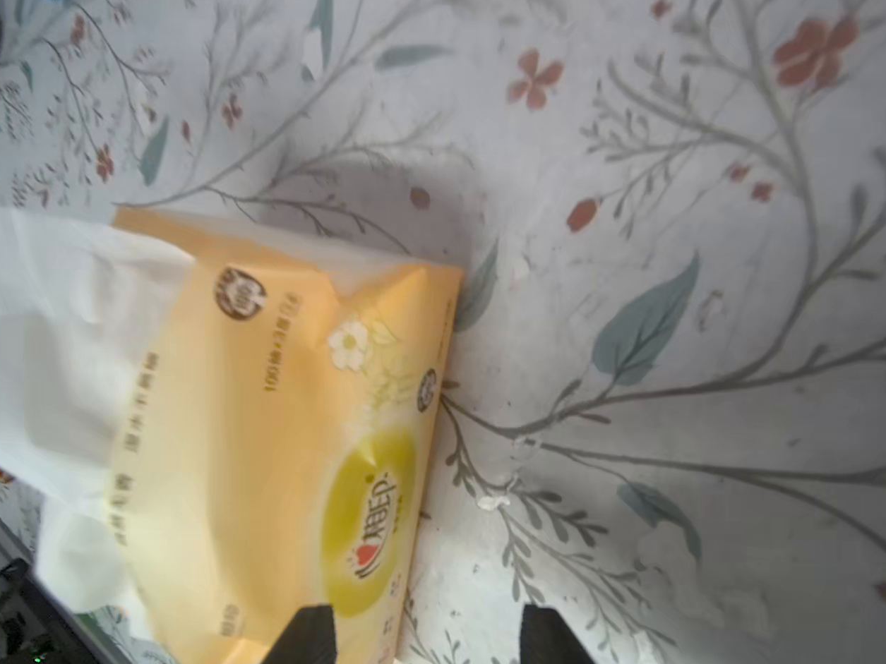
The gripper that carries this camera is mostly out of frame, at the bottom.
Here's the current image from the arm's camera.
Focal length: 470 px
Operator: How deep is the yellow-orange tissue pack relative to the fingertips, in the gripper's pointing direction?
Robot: About 2.7 cm.
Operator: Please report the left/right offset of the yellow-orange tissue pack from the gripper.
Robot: 3.6 cm to the left.
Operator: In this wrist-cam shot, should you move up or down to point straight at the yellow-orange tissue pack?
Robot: Up.
